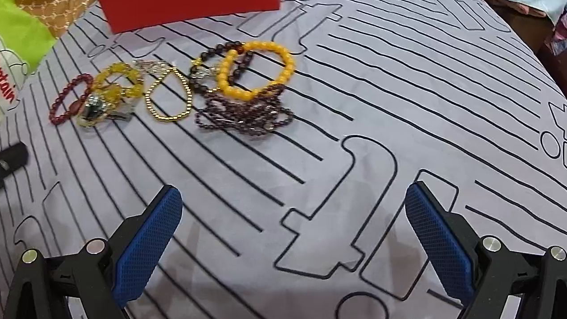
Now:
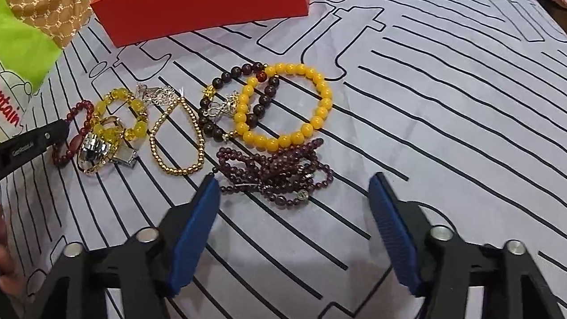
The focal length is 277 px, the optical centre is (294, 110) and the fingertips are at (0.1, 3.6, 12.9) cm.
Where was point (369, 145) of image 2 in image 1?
[322, 96]
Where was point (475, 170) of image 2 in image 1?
[413, 117]
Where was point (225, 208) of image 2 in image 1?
[206, 142]
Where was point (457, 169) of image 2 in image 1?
[396, 115]
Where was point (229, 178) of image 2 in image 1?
[210, 120]
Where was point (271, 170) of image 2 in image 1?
[244, 112]
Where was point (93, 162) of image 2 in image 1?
[92, 119]
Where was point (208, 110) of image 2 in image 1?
[196, 74]
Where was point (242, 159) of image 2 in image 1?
[222, 106]
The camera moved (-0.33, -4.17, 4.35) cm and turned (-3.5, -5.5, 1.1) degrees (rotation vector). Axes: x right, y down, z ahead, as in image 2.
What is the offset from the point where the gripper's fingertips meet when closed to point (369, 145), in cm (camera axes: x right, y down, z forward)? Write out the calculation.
Same point in image 1: (322, 96)
Lens distortion: small
Without the rotation = (322, 96) rotated by (3.5, 5.5, -1.1) degrees = (349, 78)
Disparity in y = 78 − 145 = -67 px
Pixels from centre = 78 − 110 = -32 px
Depth = (focal length × move down − pixels from centre × move ahead) ÷ disparity = (277 × (-4.17) − (-32) × 4.35) ÷ (-67) = (-1155.09 − (-139.2)) ÷ (-67) = -1015.89 ÷ (-67) = 15.2 cm
Right of the camera = (x − centre x) × depth ÷ focal length = (369 − 294) × 15.2 ÷ 277 = 4.1 cm
Down from the camera = (y − centre y) × depth ÷ focal length = (145 − 110) × 15.2 ÷ 277 = 1.9 cm
Offset = (right, down, depth) − fingertips = (4.1, 1.9, 15.2) − (0.1, 3.6, 12.9) = (4.0, -1.7, 2.3) cm
Between the fingers? no
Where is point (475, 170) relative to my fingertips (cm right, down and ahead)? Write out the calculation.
Same point in image 1: (413, 117)
Lens distortion: too large to triangulate
Depth by eye ≈ 12.6 cm
Right of the camera ≈ 10.0 cm
Down from the camera ≈ 3.3 cm
Offset = (right, down, depth) − fingertips = (10.0, 3.3, 12.6) − (0.1, 3.6, 12.9) = (9.9, -0.3, -0.3) cm
Between the fingers? no
